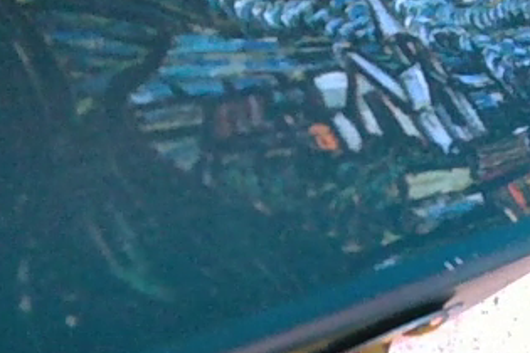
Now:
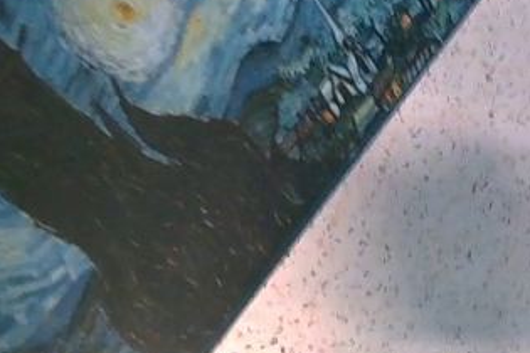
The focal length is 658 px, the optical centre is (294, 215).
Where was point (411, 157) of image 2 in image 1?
hidden
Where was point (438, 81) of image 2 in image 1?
hidden
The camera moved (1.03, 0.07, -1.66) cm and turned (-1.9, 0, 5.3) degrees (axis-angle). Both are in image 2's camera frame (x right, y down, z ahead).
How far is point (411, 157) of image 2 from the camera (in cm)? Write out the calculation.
In image 1: hidden, so can't triangulate
Estimated depth ≈ 27.9 cm
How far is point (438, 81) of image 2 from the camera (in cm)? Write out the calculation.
In image 1: hidden, so can't triangulate
Estimated depth ≈ 28.7 cm
